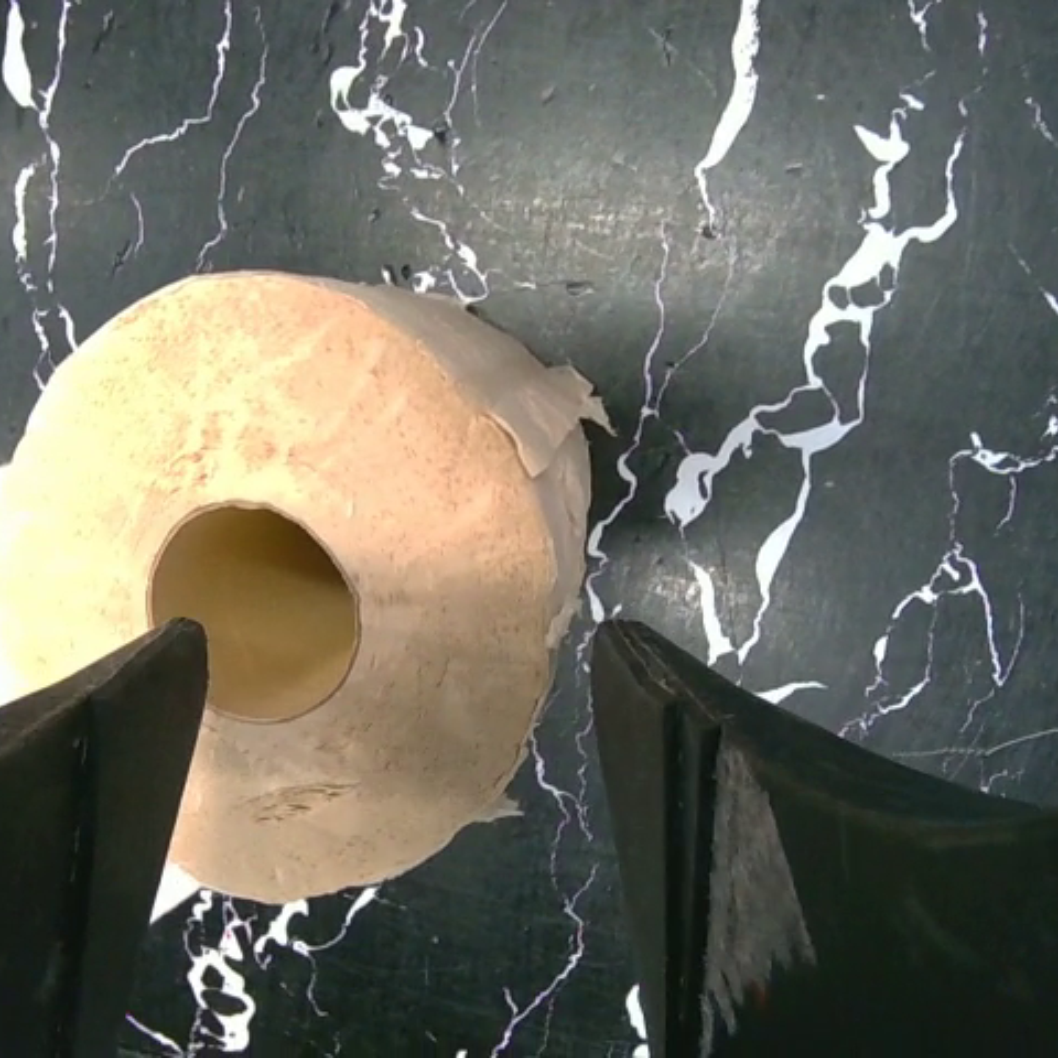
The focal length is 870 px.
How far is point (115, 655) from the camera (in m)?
0.120
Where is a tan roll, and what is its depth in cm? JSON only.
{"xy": [333, 472], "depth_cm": 14.2}
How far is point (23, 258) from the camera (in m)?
0.259
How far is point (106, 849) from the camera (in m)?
0.101
